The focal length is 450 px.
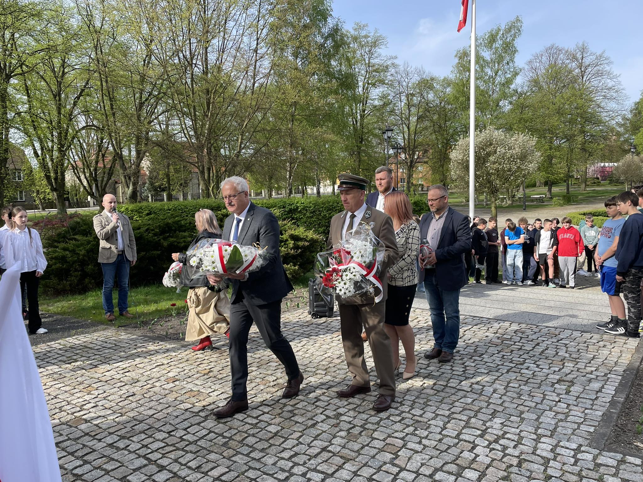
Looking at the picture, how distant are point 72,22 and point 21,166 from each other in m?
10.1

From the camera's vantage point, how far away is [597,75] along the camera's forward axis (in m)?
46.2

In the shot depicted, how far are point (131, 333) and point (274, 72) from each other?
13.5 m

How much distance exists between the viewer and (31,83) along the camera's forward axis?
22.1m

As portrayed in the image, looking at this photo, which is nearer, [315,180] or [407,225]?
[407,225]

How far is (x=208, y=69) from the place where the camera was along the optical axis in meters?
16.8

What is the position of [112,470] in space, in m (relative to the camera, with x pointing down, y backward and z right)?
(1.78, -3.51, -1.61)

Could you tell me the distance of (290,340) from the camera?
673cm

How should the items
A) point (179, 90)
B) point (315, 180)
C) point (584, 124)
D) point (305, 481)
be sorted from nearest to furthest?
point (305, 481), point (179, 90), point (315, 180), point (584, 124)

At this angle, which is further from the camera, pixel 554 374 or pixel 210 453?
pixel 554 374

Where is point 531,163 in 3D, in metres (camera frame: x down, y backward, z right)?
(-5.29, -31.20, 14.41)

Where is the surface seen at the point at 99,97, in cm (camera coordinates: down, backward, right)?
(-736, -2323, -1136)

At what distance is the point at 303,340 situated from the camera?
674cm

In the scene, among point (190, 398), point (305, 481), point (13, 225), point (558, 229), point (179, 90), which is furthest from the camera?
point (179, 90)

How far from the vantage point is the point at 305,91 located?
19.5m

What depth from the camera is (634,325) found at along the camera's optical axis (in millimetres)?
6551

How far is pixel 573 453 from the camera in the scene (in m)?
3.62

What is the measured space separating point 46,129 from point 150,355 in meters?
20.5

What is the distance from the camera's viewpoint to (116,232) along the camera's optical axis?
25.2ft

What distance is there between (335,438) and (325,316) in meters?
4.17

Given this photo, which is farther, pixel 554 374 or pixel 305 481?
pixel 554 374

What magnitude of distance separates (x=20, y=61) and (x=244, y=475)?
22577 mm

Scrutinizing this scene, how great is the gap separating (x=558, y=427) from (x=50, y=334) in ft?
23.9
